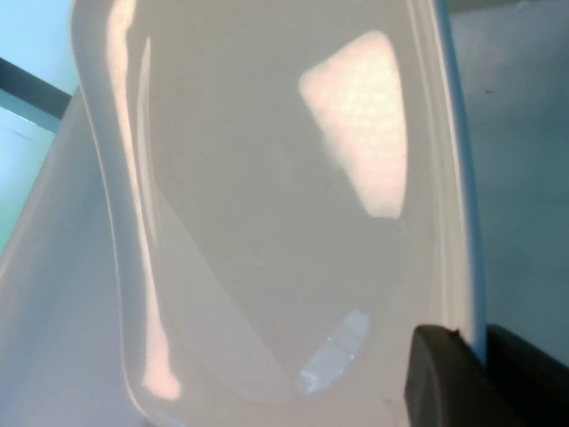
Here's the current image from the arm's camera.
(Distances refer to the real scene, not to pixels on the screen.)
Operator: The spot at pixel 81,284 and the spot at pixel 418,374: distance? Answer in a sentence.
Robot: A straight line from the spot at pixel 81,284 to the spot at pixel 418,374 would be 31.8 centimeters long.
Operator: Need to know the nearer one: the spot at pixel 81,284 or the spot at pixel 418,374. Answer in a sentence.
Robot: Between the spot at pixel 81,284 and the spot at pixel 418,374, the lens is nearest to the spot at pixel 418,374.
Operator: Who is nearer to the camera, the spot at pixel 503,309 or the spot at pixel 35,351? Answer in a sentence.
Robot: From the camera's viewpoint, the closer of the spot at pixel 503,309 and the spot at pixel 35,351 is the spot at pixel 503,309.
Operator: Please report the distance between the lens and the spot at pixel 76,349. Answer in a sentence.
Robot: From the lens, the spot at pixel 76,349 is about 37.1 centimeters away.
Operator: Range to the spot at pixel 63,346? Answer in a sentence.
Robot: Measured from the camera, the spot at pixel 63,346 is 36.4 centimeters away.
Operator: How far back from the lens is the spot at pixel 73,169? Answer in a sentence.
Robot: The depth of the spot at pixel 73,169 is 36.4 centimeters.
